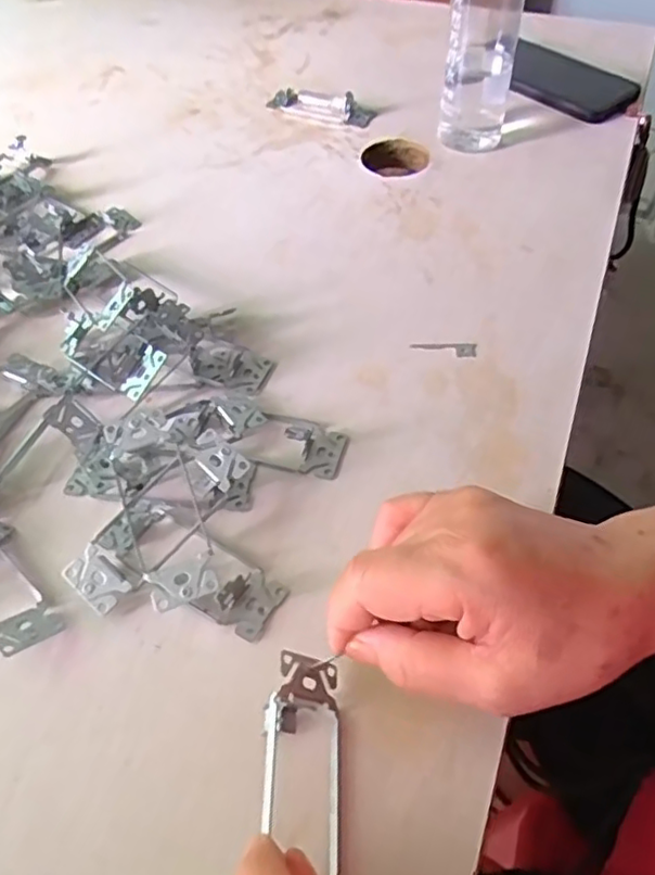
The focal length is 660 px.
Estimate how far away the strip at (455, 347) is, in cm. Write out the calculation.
Edges: (410, 348), (477, 348)
True span ≈ 4.4 cm
Apparent span = 477 − 410 = 67 px
Distance from the camera = focal length × true span ÷ apparent span = 660 × 4.4 ÷ 67 = 43.3 cm
